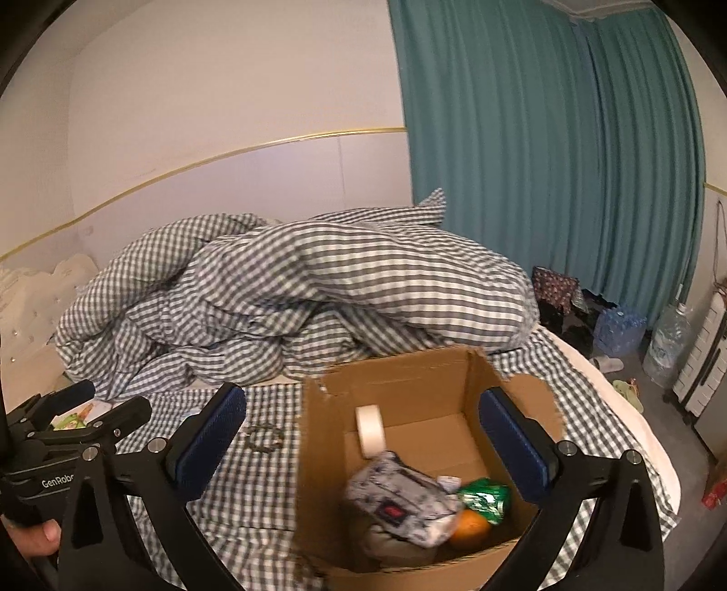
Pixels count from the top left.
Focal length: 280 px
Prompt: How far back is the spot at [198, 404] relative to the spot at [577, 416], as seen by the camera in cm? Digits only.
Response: 17.2

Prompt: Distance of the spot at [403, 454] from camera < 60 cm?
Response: Yes.

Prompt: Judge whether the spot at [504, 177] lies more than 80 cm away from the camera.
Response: Yes.

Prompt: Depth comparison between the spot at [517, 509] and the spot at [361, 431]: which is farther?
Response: spot at [361, 431]

